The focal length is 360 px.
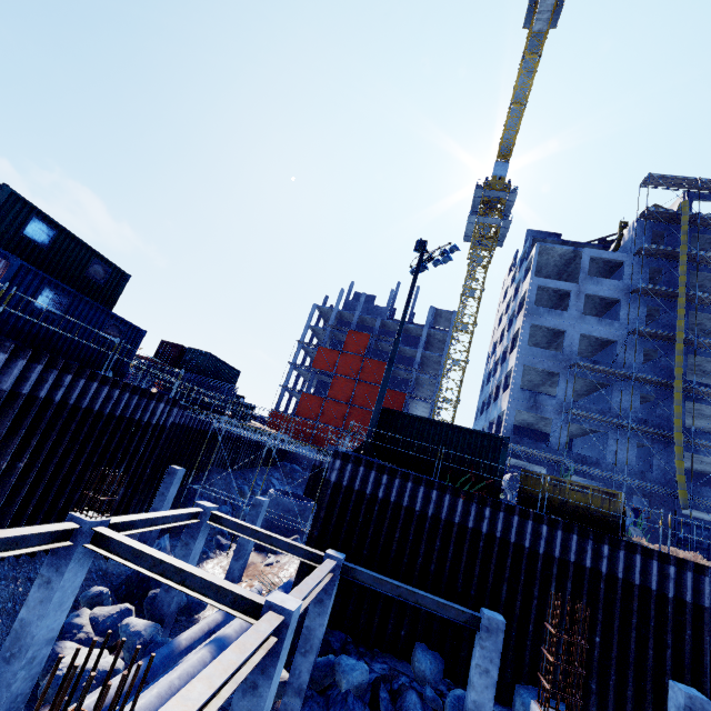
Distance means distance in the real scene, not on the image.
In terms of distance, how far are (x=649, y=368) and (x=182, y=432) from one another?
130 ft

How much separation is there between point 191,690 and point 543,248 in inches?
1545

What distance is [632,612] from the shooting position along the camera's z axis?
38.5 ft

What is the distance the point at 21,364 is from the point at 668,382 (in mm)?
37105

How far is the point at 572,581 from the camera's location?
12289mm

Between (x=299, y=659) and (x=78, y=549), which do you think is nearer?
(x=78, y=549)

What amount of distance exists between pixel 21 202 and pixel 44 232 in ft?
4.07

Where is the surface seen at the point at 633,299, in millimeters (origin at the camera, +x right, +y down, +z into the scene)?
(24304, -4900, 31047)

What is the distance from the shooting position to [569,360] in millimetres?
30156

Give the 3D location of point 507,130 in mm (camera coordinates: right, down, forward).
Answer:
(20515, -30434, 48094)

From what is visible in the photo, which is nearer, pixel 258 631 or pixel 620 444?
pixel 258 631

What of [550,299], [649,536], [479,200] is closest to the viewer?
[649,536]

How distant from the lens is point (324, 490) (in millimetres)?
14609

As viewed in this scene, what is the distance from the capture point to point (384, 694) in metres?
10.7

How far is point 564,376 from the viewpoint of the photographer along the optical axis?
97.7 feet

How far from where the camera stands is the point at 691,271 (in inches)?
1230

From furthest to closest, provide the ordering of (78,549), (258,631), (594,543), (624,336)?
(624,336) → (594,543) → (78,549) → (258,631)

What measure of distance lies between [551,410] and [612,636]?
1958cm

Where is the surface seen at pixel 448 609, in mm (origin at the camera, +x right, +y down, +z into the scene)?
(2799, 7659, 10727)

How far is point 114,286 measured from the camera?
17.7 metres

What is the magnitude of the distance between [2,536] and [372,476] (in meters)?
10.8

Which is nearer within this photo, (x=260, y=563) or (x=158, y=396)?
(x=158, y=396)

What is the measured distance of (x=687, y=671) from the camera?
36.3 feet
